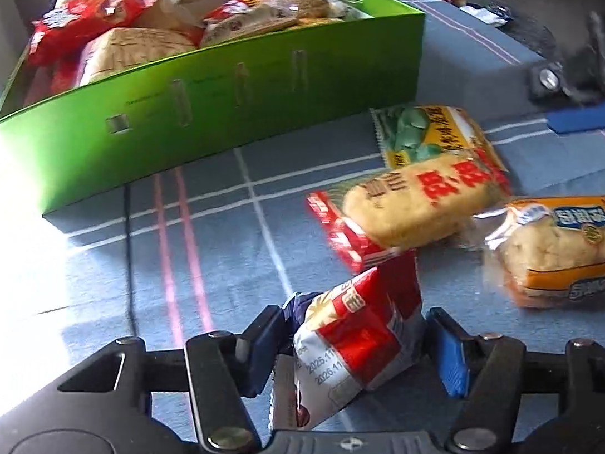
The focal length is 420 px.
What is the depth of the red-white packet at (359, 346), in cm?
12.7
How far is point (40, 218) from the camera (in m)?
0.200
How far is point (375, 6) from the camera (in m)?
0.290
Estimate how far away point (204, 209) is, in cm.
21.0
